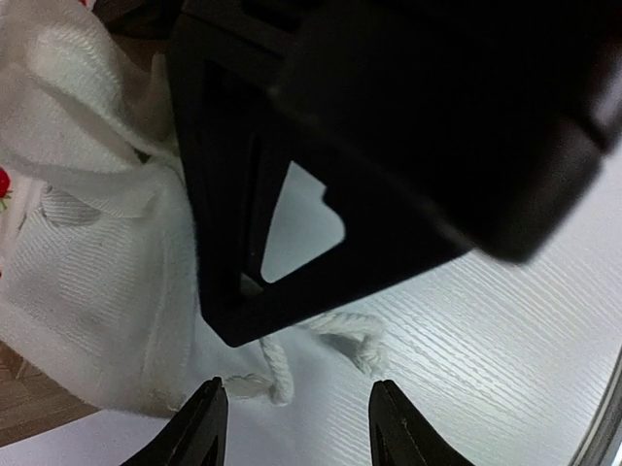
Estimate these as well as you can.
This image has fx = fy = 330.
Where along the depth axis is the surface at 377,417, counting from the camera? 8.9 cm
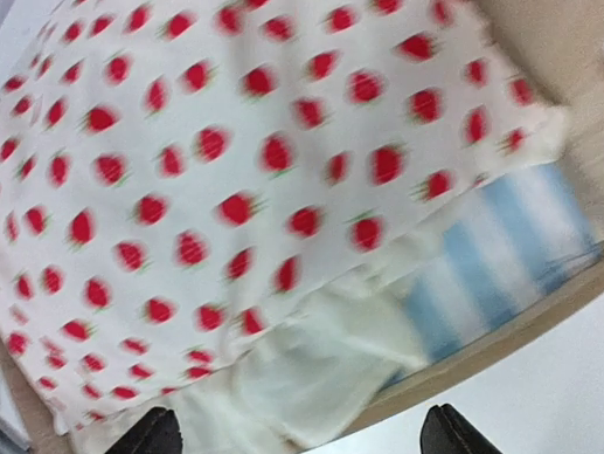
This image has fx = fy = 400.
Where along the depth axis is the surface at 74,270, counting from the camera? 20.2 cm
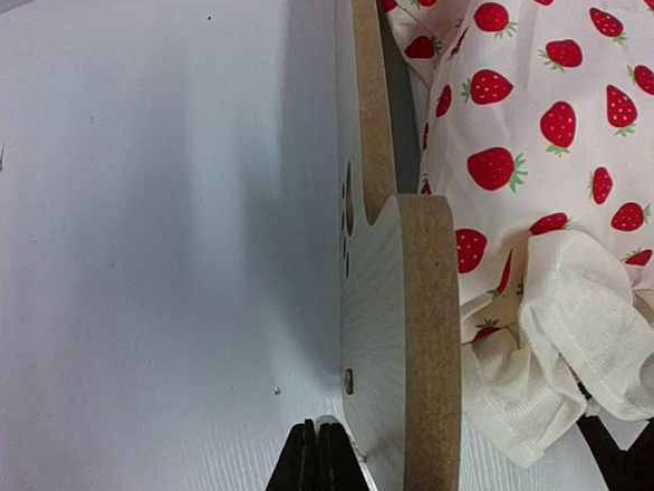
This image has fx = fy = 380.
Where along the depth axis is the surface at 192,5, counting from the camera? 26.6 cm
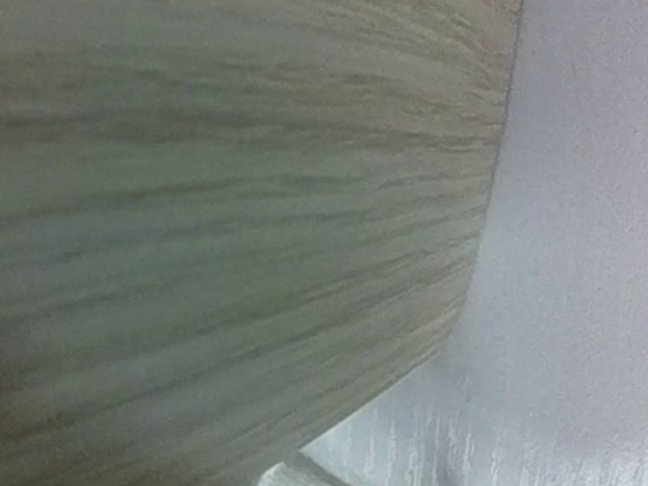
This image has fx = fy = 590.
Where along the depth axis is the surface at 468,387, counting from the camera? 11.3 cm
